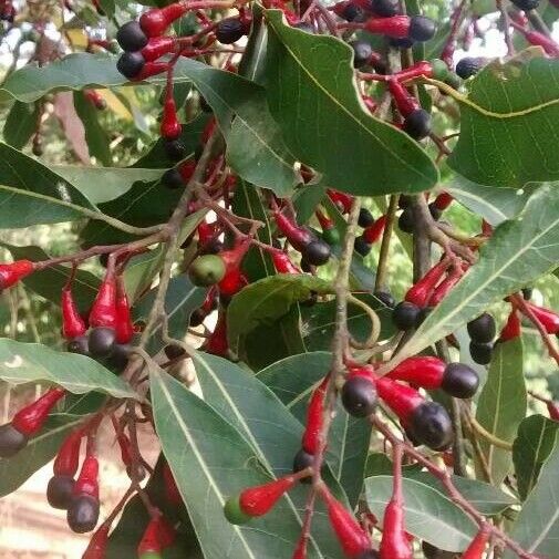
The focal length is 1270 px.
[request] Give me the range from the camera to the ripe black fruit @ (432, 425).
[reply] 307 mm or so.
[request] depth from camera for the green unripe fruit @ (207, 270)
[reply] Approximately 367 mm.
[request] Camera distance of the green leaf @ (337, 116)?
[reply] Its depth is about 334 mm.
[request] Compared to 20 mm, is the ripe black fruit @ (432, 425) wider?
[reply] No
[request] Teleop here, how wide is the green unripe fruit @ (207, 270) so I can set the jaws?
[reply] Looks like 9 mm.
